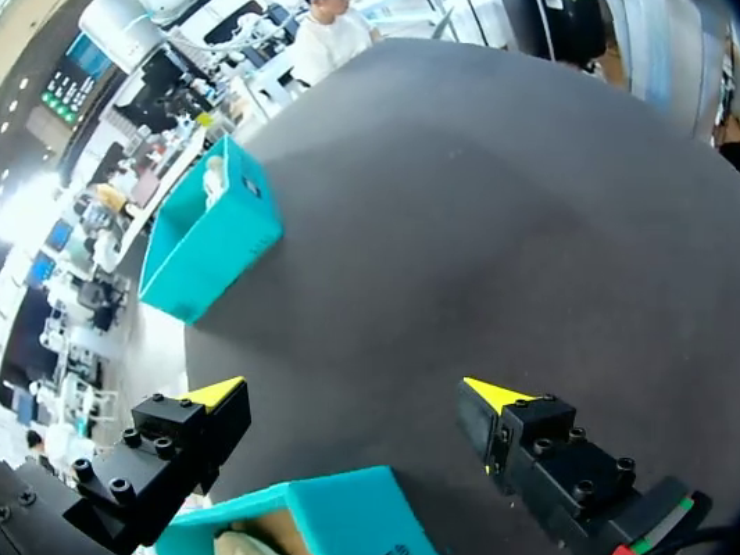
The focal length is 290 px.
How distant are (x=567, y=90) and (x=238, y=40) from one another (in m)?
3.356

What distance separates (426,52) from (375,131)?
0.368 m

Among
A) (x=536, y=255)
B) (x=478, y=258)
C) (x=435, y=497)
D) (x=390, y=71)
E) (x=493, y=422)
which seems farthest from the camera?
(x=390, y=71)

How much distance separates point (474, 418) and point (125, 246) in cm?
257.8

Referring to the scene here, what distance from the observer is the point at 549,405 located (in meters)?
0.071

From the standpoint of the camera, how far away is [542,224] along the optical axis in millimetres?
287

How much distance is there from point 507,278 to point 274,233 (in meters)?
0.392

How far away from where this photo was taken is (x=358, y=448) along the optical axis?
10.88 inches

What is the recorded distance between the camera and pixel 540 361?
232 mm

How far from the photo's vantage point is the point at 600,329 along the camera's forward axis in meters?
0.211

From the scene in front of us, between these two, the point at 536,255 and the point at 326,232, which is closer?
the point at 536,255

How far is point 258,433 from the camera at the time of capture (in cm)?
34.4

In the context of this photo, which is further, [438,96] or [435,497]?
[438,96]

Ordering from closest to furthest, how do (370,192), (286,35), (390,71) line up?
1. (370,192)
2. (390,71)
3. (286,35)

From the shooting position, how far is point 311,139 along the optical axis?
64.6 cm

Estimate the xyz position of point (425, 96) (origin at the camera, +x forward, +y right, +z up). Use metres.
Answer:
(0.509, 0.118, 0.367)

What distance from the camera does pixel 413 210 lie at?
0.388m

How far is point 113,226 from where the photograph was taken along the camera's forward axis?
3650mm

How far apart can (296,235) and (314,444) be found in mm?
336

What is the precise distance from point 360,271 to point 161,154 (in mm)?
3346

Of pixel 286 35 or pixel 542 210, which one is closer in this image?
pixel 542 210

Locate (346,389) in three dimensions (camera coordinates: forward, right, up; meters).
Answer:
(0.317, -0.026, -0.128)

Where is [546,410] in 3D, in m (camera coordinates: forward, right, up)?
(0.068, 0.052, -0.039)
